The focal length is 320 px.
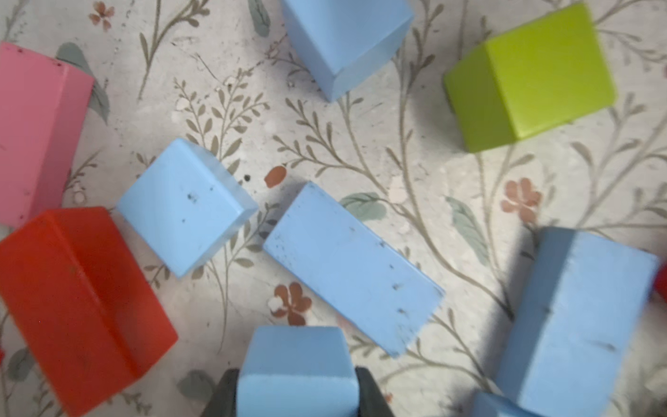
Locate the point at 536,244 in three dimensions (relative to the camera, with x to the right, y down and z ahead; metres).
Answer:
(0.073, 0.012, 0.124)

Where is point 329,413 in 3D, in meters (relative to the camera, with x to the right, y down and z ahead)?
(-0.001, 0.045, 0.075)

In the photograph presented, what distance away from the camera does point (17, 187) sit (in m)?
0.10

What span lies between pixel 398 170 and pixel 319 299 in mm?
54

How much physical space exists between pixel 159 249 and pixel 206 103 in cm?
5.3

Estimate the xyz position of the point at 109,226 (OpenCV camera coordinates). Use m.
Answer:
(-0.086, 0.006, 0.115)

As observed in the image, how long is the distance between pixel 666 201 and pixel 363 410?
5.11 inches

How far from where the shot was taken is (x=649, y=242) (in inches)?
4.95

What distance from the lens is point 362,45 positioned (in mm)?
98

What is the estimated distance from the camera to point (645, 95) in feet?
0.40

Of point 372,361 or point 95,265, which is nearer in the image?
point 95,265

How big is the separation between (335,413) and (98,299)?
0.08 m

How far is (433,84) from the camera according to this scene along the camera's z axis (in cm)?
11.9

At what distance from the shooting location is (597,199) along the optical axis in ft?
0.40

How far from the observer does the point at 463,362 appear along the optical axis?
0.12m

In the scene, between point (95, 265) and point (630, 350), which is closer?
point (95, 265)

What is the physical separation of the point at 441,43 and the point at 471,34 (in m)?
0.01

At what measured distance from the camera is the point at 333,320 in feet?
0.40

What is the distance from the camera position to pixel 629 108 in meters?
0.12

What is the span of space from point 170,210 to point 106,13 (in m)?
0.08

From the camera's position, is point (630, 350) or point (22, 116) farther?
point (630, 350)
